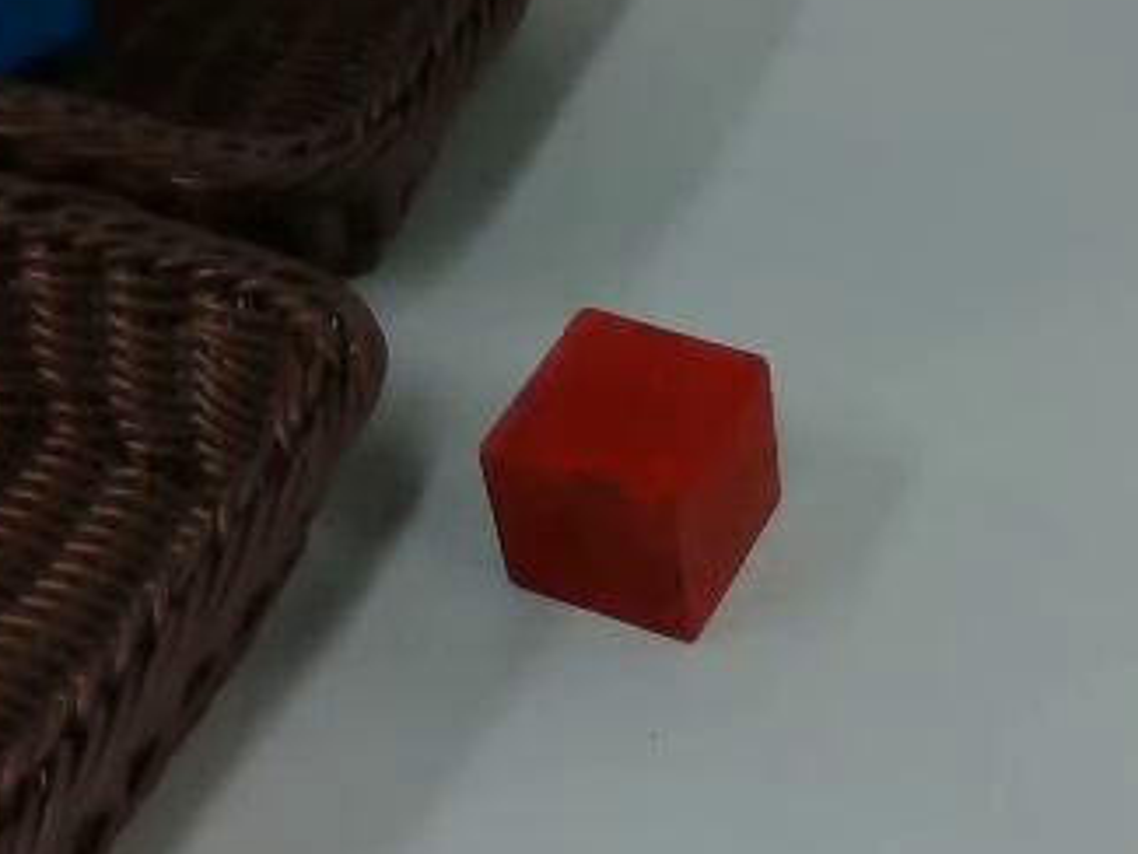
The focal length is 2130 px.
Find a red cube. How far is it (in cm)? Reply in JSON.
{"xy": [635, 470], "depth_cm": 45.8}
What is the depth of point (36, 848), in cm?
40.4
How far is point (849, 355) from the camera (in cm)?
54.6
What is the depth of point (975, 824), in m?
0.45
